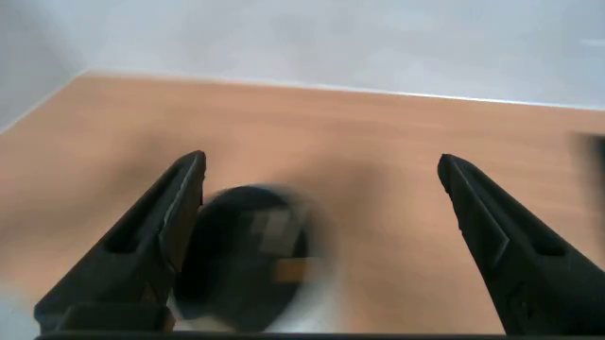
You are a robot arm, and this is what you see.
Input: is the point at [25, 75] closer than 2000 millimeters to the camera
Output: yes
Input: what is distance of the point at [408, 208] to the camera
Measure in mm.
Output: 515
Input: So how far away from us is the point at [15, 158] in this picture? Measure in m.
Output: 0.800
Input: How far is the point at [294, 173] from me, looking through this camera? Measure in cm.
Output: 60.7
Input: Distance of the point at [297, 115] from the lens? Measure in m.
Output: 0.708
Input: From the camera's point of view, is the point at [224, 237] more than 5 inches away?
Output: yes
